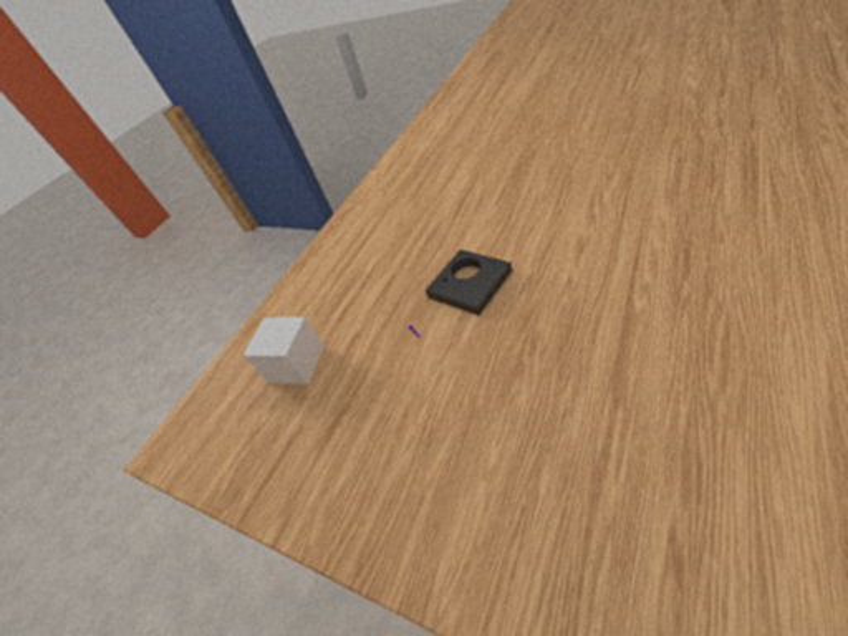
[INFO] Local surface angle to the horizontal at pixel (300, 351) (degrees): 90
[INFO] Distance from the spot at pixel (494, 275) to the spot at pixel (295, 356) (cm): 23.0
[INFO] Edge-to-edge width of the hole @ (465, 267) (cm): 3.5
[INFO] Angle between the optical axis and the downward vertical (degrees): 44
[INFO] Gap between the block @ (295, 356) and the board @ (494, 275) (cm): 13.1
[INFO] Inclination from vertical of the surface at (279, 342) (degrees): 90
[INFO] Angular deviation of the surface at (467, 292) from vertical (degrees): 89
